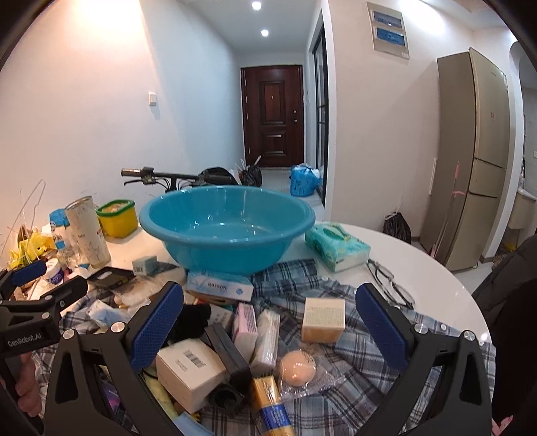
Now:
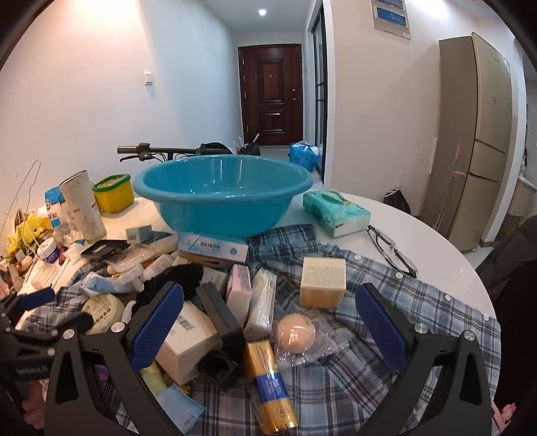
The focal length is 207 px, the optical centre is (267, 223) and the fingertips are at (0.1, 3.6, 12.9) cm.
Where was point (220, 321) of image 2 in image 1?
[229, 359]
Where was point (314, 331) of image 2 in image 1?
[314, 367]
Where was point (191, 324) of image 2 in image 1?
[201, 361]
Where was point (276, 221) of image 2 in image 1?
[279, 257]
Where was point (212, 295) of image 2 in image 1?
[221, 334]
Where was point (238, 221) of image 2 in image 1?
[243, 261]
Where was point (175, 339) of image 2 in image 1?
[187, 376]
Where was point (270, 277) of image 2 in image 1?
[274, 317]
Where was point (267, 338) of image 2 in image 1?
[271, 374]
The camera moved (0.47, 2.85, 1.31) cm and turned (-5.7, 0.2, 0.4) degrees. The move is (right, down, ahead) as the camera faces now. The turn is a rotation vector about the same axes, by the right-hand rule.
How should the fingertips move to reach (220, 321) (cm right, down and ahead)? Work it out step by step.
Match in image 1: (229, 359)
Lens distortion: too large to triangulate
Depth by eye ~ 16.0 cm
Right of the camera ~ -4.0 cm
Down from the camera ~ 8.3 cm
Offset = (right, down, depth) - fingertips = (-4.0, 8.3, 16.0) - (0.1, 3.6, 12.9) = (-4.1, 4.7, 3.1) cm
Would closing now pinch that exact spot? no
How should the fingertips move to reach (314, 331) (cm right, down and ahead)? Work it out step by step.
Match in image 1: (314, 367)
Lens distortion: too large to triangulate
Depth by eye ~ 17.1 cm
Right of the camera ~ 4.4 cm
Down from the camera ~ 10.1 cm
Offset = (right, down, depth) - fingertips = (4.4, 10.1, 17.1) - (0.1, 3.6, 12.9) = (4.3, 6.5, 4.2) cm
Would closing now pinch that exact spot? no
